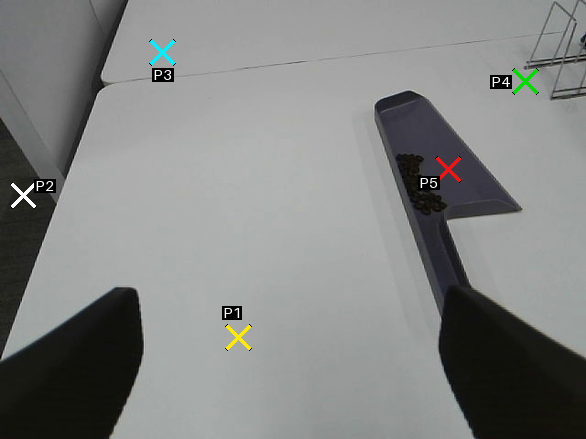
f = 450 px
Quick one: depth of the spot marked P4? 61 cm
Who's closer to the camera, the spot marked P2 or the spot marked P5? the spot marked P5
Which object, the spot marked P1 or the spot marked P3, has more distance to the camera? the spot marked P3
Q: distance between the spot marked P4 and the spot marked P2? 153 cm
